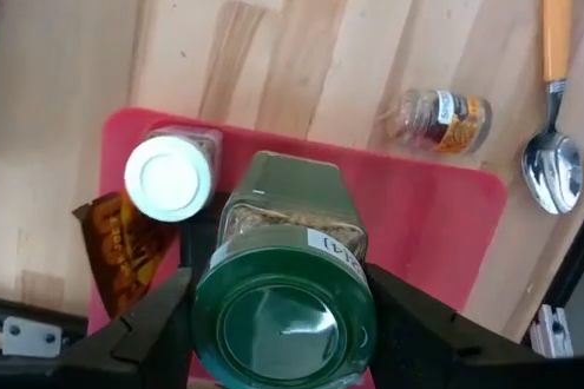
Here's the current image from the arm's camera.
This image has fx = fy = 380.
Would 'it's to the left of the spice jar seen at (439, 119)' be a correct hint for locating the white-capped jar seen at (175, 160) in this photo?
yes
Is the brown packet seen at (128, 239) farther from the left or right edge of the photo?
right
Measuring horizontal pixel position from the image's left edge, is the white-capped jar seen at (175, 160) nearer to that edge than the spice jar seen at (439, 119)?
yes
Would the brown packet seen at (128, 239) be right of centre in a horizontally flipped copy of this image?
yes
Sweeping a ruler's edge top-to-bottom across the picture, which object does it meet first, the green-capped jar seen at (284, 308) or the white-capped jar seen at (175, 160)?
the white-capped jar
